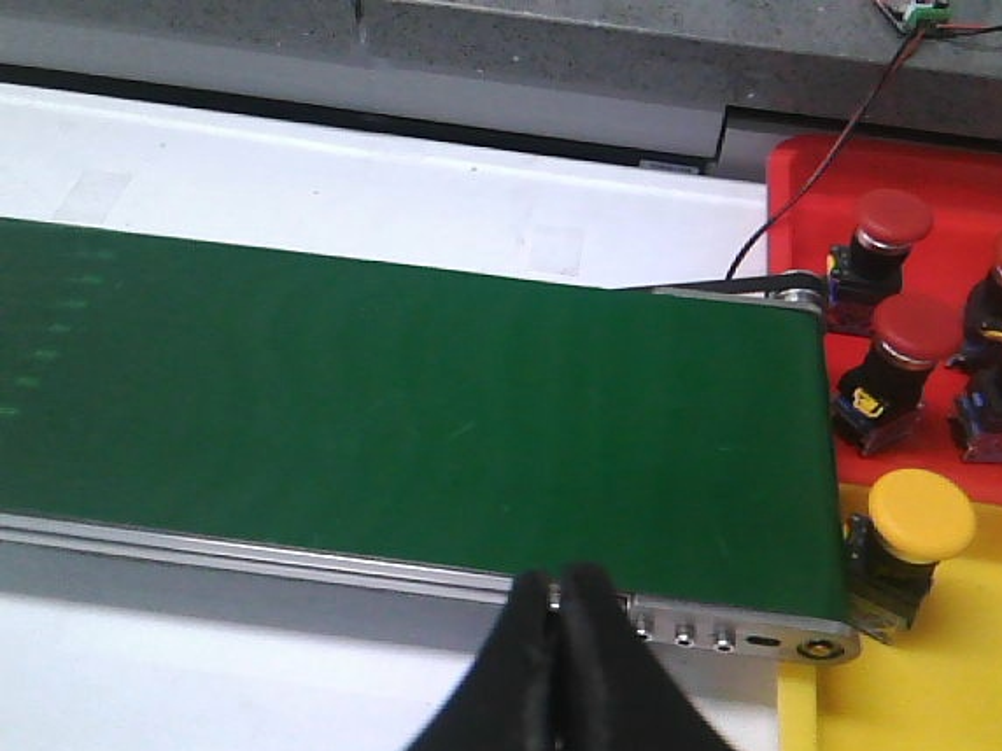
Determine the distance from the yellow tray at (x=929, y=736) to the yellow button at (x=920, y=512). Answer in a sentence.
The 3D distance between the yellow tray at (x=929, y=736) and the yellow button at (x=920, y=512) comes to 95 mm.
